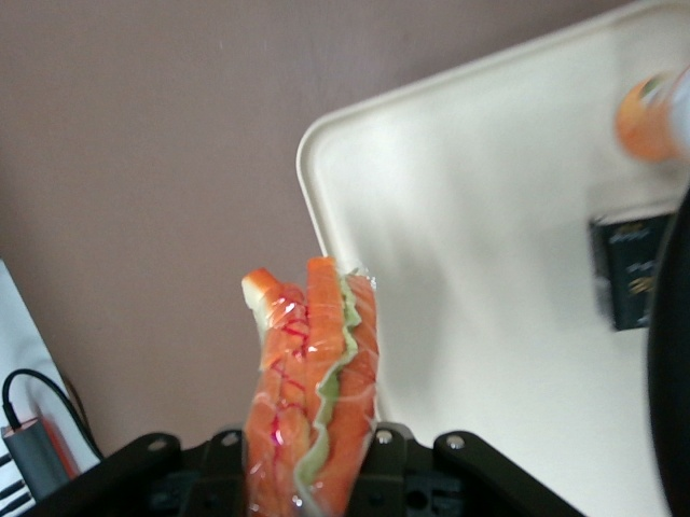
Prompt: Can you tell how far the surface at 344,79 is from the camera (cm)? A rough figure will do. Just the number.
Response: 29

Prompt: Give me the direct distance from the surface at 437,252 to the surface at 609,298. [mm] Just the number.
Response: 112

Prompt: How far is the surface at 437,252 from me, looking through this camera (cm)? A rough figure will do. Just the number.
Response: 30

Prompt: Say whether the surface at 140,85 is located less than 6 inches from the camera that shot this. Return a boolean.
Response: False

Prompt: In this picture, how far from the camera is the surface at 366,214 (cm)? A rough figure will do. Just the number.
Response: 30

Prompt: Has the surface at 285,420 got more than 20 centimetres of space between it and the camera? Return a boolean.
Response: False

